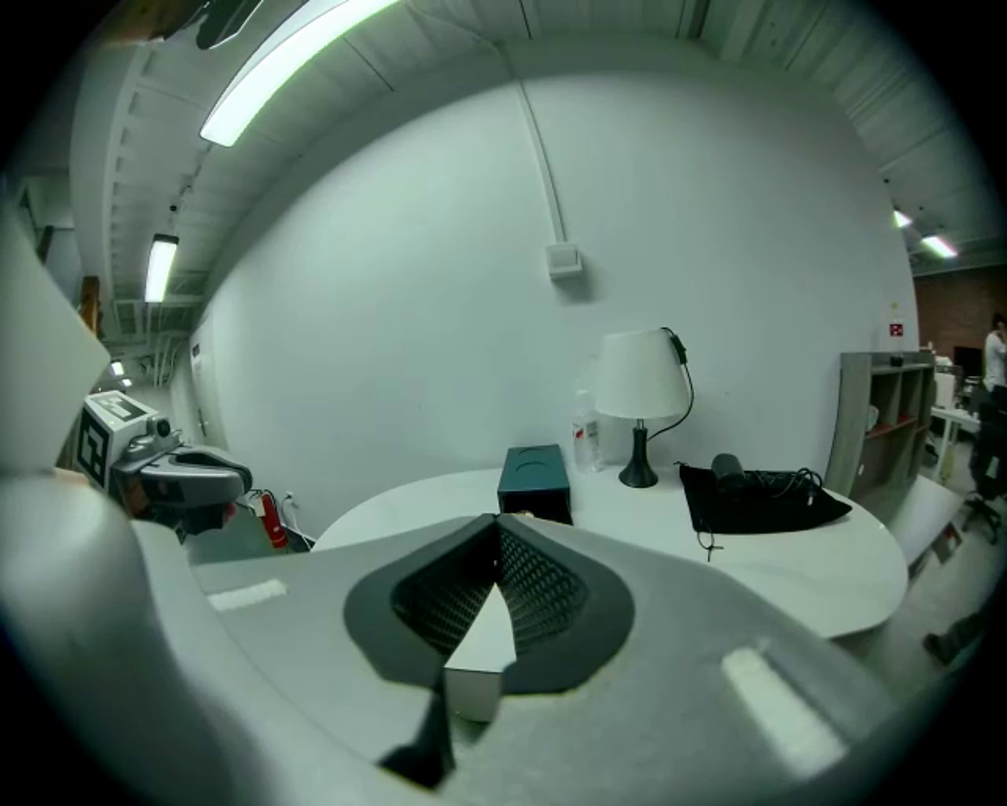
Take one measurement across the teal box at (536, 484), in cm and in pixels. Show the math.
Real span: about 14.7 cm
Opposite edges: (499, 484), (568, 484)
Span in pixels = 568 - 499 = 69 px
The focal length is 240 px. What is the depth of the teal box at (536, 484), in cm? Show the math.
Distance = focal length * real span / span in pixels = 240 * 14.7 / 69 = 51.1 cm
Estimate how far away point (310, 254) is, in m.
0.845
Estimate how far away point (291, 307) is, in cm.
92.9
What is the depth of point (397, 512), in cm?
53.4
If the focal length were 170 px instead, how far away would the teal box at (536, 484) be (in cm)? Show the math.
Distance = focal length * real span / span in pixels = 170 * 14.7 / 69 = 36.2 cm
